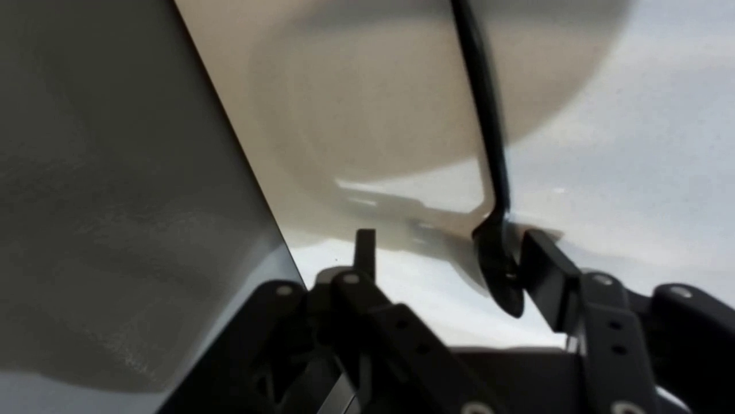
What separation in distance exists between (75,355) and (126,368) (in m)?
0.026

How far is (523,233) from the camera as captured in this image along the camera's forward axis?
0.170 meters

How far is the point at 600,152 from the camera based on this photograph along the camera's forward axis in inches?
5.37

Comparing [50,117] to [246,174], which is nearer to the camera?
[50,117]

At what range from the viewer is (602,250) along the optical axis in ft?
0.516

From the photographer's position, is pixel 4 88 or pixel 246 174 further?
pixel 246 174

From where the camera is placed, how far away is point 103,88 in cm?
17.3

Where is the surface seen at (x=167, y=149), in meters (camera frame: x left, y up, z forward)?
(0.096, 0.028, 0.199)

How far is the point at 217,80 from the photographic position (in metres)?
0.204

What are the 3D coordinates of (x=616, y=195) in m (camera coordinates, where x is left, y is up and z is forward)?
(-0.083, 0.005, 0.142)

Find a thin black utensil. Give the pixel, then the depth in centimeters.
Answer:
(485, 109), 14.4 centimeters

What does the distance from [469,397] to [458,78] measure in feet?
0.351

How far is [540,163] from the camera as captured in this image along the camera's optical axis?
14.9 centimetres

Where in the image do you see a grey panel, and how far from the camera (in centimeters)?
(114, 172), 18.3 centimeters

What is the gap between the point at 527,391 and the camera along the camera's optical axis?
0.084 metres

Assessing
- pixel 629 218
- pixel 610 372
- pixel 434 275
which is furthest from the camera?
pixel 434 275

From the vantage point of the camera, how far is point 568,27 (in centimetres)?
12.0

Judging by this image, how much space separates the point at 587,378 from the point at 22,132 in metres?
0.193

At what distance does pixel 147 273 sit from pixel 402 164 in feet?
0.436
